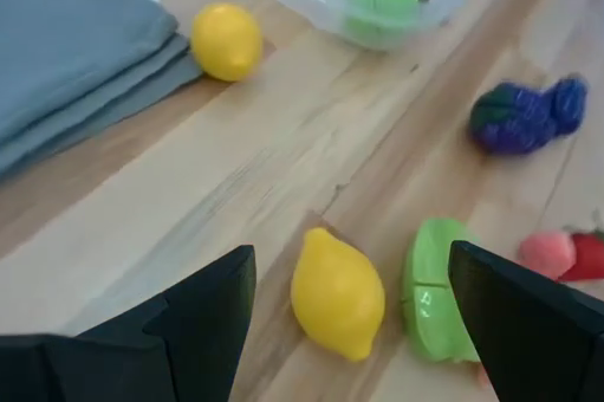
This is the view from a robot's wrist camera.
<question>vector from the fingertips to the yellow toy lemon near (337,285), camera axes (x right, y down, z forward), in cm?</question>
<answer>(0.0, 2.1, 5.9)</answer>
